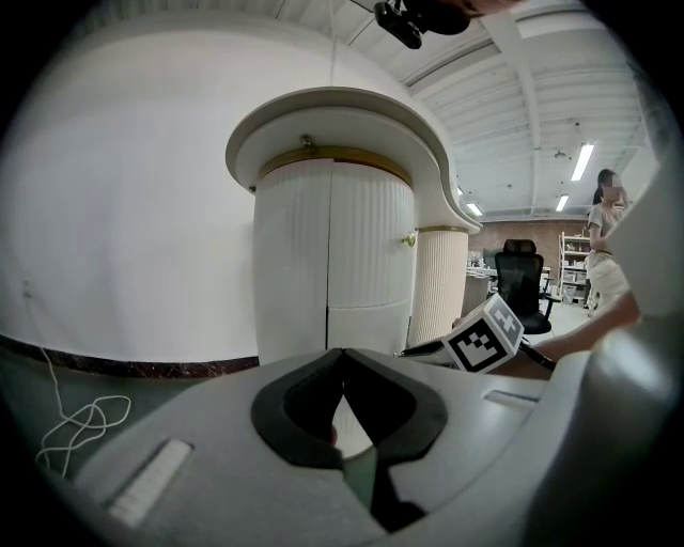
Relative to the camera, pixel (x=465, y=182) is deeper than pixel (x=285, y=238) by 292 centimetres.
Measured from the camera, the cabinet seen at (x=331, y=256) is 23 centimetres away.
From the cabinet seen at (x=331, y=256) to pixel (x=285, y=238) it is 8 centimetres.
